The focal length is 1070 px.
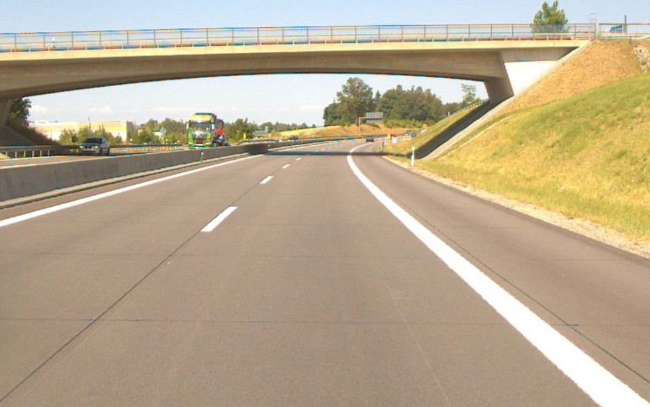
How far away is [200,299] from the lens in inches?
396

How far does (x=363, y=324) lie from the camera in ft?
28.8

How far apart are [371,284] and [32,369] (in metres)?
4.93

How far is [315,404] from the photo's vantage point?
6.23m

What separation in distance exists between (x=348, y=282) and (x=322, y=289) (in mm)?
744

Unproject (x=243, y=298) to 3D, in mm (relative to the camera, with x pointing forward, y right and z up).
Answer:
(10246, -769, -857)

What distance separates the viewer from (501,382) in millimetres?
6812

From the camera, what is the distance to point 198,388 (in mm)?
6571

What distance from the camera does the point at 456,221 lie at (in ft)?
64.5

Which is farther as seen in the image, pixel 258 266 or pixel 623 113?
pixel 623 113

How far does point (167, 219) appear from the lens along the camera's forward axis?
19.3 m

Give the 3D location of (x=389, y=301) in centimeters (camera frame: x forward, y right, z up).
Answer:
(1014, 61, -87)

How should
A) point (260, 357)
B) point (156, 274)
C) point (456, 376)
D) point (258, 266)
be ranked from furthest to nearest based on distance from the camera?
point (258, 266) → point (156, 274) → point (260, 357) → point (456, 376)

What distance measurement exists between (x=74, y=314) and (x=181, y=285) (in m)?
2.03

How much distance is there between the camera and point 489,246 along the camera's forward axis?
1539 centimetres

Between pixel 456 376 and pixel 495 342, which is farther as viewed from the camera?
pixel 495 342

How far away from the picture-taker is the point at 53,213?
20.6m

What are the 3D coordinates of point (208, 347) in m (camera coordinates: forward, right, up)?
(7.80, -0.85, -0.98)

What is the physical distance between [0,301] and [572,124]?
42961mm

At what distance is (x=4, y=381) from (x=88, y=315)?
7.78 feet

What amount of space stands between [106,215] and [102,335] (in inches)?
483

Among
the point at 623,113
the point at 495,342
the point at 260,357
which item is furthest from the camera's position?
the point at 623,113

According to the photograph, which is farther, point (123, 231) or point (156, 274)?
point (123, 231)
